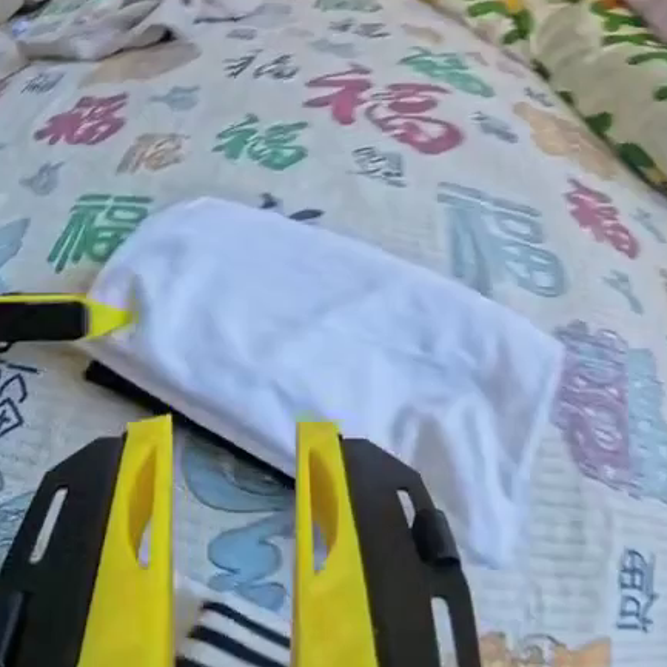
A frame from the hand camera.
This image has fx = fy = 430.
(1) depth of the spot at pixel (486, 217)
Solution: I'd say 17.0in.
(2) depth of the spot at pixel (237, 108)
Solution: I'd say 18.6in.
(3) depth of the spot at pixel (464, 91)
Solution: I'd say 23.6in.
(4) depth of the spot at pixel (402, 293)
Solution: I'd say 12.7in.
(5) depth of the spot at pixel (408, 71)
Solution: I'd say 23.7in.
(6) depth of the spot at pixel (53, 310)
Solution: I'd say 8.8in.
